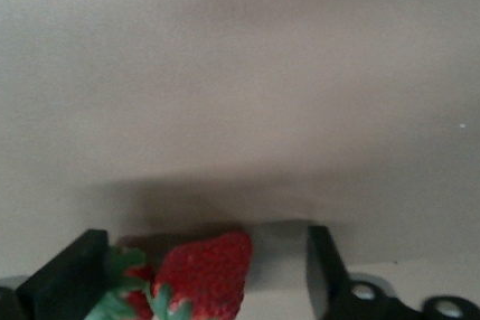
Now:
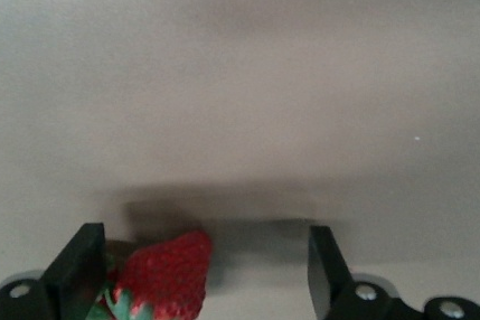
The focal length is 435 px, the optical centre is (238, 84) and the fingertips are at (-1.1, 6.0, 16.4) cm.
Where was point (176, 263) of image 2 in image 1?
[216, 261]
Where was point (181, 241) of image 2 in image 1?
[223, 240]
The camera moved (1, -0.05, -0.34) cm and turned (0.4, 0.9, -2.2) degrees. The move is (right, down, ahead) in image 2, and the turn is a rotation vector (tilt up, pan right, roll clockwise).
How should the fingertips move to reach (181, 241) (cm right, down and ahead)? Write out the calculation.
In image 1: (223, 240)
Lens distortion: small
With the camera's turn undone = (223, 240) rotated by (-0.4, -0.9, 2.2) degrees = (210, 243)
Disparity in x = 210 - 181 = 29 px
Pixels from centre = 210 - 238 = -28 px
Depth = (focal length * move right - pixels from centre * move ahead) / disparity = (435 * 1 - (-28) * (-0.34)) / 29 = (435 - 9.52) / 29 = 425.48 / 29 = 14.7 cm
Right of the camera = (x - centre x) * depth / focal length = (181 - 238) * 14.7 / 435 = -1.9 cm
Down from the camera = (y - centre y) * depth / focal length = (241 - 84) * 14.7 / 435 = 5.3 cm
Offset = (right, down, depth) - fingertips = (-1.9, 5.3, 14.7) - (-1.1, 6.0, 16.4) = (-0.8, -0.7, -1.7) cm
Would closing now pinch that exact spot? yes
